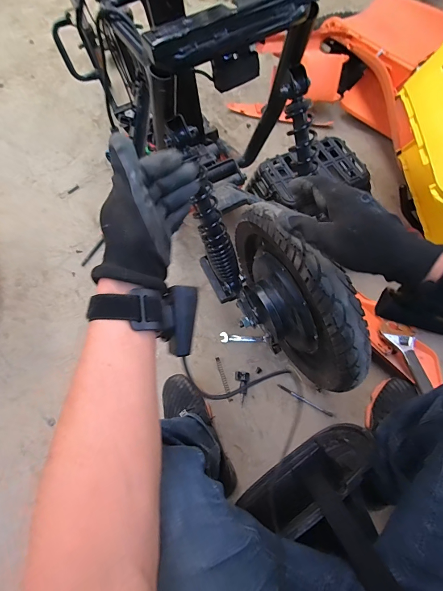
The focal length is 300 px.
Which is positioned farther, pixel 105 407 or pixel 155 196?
pixel 155 196

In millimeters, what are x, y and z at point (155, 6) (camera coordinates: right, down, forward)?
(-104, -457, 483)

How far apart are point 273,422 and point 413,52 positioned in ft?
3.965

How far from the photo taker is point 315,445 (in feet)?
2.162

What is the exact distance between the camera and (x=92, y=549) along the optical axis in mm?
174

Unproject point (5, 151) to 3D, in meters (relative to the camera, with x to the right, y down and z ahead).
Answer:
(-0.754, -0.503, 1.065)

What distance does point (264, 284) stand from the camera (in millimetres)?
575

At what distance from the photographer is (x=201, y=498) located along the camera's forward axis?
0.910 feet

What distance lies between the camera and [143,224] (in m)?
0.257

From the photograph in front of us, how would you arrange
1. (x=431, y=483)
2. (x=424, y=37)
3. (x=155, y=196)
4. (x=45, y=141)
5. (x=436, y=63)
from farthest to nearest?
(x=45, y=141), (x=424, y=37), (x=436, y=63), (x=431, y=483), (x=155, y=196)

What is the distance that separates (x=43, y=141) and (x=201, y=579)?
4.301 ft

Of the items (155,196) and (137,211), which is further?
(155,196)

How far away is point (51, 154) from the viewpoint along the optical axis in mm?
1069

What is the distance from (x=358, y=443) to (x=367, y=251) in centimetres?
44.1

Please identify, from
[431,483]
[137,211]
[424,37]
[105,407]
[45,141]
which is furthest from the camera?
[45,141]

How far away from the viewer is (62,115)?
1.141m

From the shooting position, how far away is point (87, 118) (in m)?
1.123

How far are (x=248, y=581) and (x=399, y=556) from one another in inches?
8.22

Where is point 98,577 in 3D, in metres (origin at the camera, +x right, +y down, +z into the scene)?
(-0.068, 0.156, 0.169)

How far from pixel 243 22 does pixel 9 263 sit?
0.887 m

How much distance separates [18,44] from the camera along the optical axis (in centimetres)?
129.5

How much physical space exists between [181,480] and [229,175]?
0.618m

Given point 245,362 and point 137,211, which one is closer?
point 137,211
